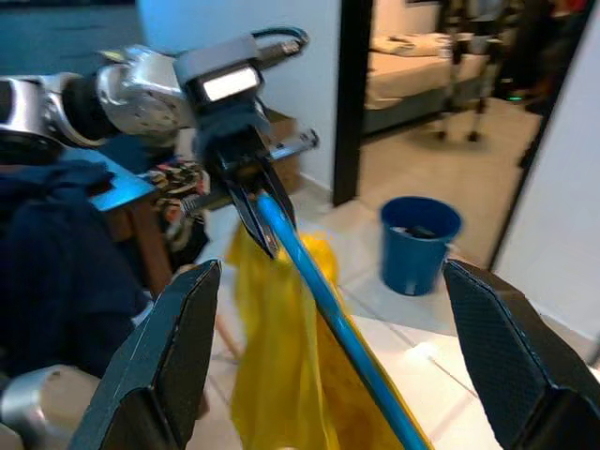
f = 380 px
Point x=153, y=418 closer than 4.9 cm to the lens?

no

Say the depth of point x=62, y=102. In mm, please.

347 mm

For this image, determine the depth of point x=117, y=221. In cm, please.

65.0 cm

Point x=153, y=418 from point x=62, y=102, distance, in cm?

36.7 cm

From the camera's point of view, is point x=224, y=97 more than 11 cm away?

yes

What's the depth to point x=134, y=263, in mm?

764 mm

